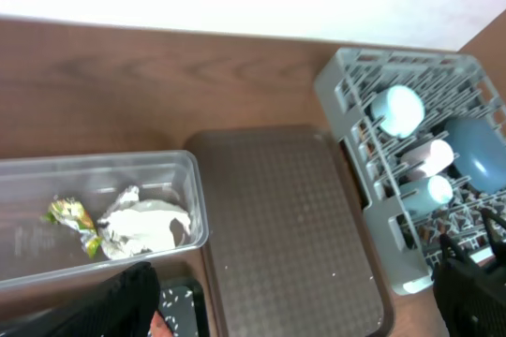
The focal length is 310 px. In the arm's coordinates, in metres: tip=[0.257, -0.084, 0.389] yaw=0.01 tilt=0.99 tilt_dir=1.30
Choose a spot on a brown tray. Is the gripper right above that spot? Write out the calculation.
Brown tray: at (298, 286)
Where the gripper would land: (180, 312)
Offset right in the image ≈ 0.177 m
Offset up in the image ≈ 0.042 m
Image right, in the arm's axes = (cos(yaw), sin(yaw)) = (cos(0.01), sin(0.01)) = (1.000, 0.010)
Image up, in the arm's axes = (-sin(yaw), cos(yaw)) = (-0.010, 1.000)
Move = offset right * image right + offset up * image up = 0.177 * (1.000, 0.010) + 0.042 * (-0.010, 1.000) = (0.177, 0.044) m
Goal = tip + move = (0.257, -0.084) + (0.177, 0.044) = (0.434, -0.040) m
Length of the move = sqrt(0.177^2 + 0.044^2) = 0.182 m
Lined up (within 0.02 m)? 0.182 >= 0.02, so no
